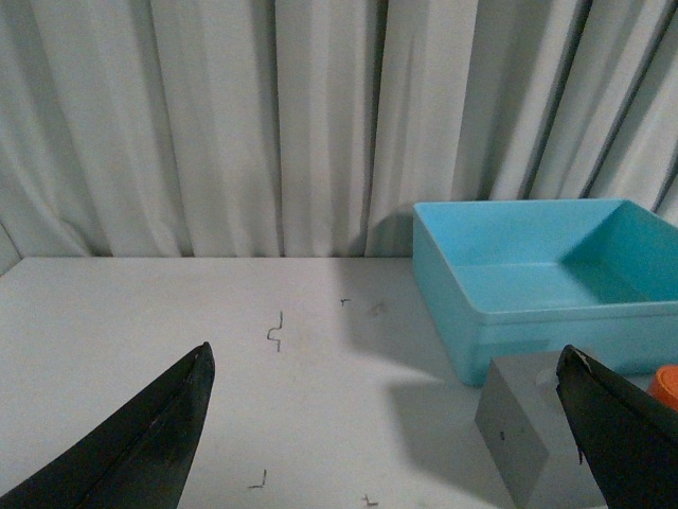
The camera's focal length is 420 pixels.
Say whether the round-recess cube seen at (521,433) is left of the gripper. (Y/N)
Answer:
N
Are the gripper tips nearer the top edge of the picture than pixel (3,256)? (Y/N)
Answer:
N
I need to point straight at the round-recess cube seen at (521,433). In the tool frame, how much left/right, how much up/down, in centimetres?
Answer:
right by 12.8, then down by 19.8
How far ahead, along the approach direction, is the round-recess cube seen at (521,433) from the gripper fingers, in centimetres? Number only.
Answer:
12.9
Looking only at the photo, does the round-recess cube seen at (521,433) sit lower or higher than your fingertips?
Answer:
lower
